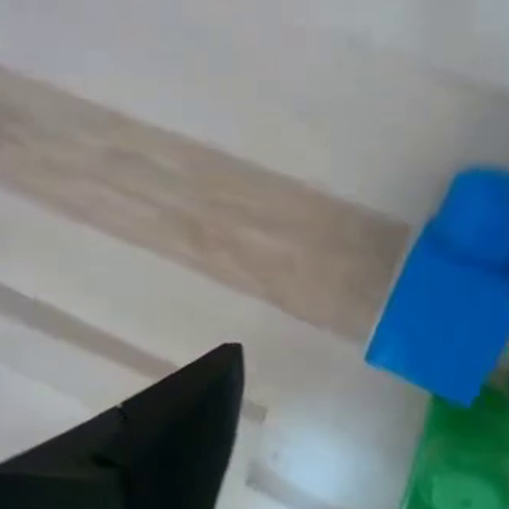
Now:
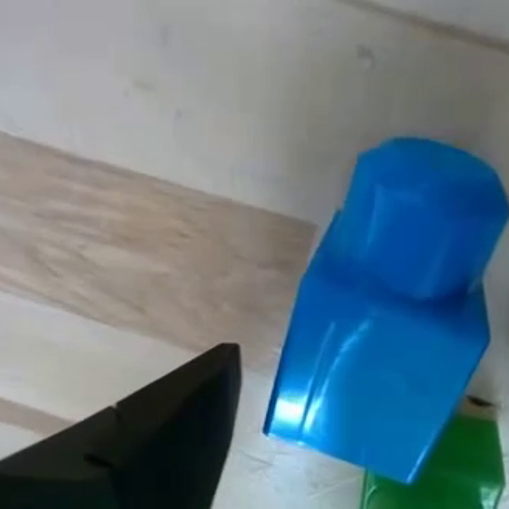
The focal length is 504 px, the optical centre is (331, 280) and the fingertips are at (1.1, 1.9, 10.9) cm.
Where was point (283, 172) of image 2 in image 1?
[395, 186]
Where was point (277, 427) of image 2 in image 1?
[372, 357]
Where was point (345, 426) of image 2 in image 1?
[421, 359]
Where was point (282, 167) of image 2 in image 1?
[395, 182]
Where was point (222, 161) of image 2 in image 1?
[351, 173]
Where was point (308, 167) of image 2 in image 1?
[413, 184]
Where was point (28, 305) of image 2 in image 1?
[179, 269]
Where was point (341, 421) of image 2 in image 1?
[418, 355]
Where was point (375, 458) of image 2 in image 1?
[439, 385]
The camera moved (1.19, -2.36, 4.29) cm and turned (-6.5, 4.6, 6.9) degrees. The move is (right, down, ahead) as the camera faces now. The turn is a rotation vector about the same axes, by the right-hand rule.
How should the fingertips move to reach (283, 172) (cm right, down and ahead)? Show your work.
Match in image 1: (395, 186)
Lens distortion: small
With the camera's turn undone = (395, 186) rotated by (6.5, -4.6, -6.9) degrees = (340, 121)
Shift in x = 340 − 283 = 57 px
Pixels from centre = 340 − 331 = 9 px
Depth = (focal length × move right − pixels from centre × move ahead) / shift = (504 × 1.19 − 9 × 4.29) / 57 = (599.76 − 38.61) / 57 = 561.15 / 57 = 9.8 cm
Right of the camera = (x − centre x) × depth / focal length = (283 − 331) × 9.8 / 504 = -0.9 cm
Down from the camera = (y − centre y) × depth / focal length = (172 − 280) × 9.8 / 504 = -2.1 cm
From the fingertips = (right, down, depth) − fingertips = (-0.9, -2.1, 9.8) − (1.1, 1.9, 10.9) = (-2.0, -4.0, -1.1) cm
Between the fingers? no
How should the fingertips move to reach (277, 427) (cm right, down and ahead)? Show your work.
Match in image 1: (372, 357)
Lens distortion: small
With the camera's turn undone = (372, 357) rotated by (6.5, -4.6, -6.9) degrees = (337, 296)
Shift in y = 296 − 427 = -131 px
Pixels from centre = 296 − 280 = 16 px
Depth = (focal length × move down − pixels from centre × move ahead) / shift = (504 × (-2.36) − 16 × 4.29) / (-131) = (-1189.44 − 68.64) / (-131) = -1258.08 / (-131) = 9.6 cm
Right of the camera = (x − centre x) × depth / focal length = (277 − 331) × 9.6 / 504 = -1.0 cm
Down from the camera = (y − centre y) × depth / focal length = (427 − 280) × 9.6 / 504 = 2.8 cm
From the fingertips = (right, down, depth) − fingertips = (-1.0, 2.8, 9.6) − (1.1, 1.9, 10.9) = (-2.1, 0.9, -1.3) cm
Between the fingers? maybe
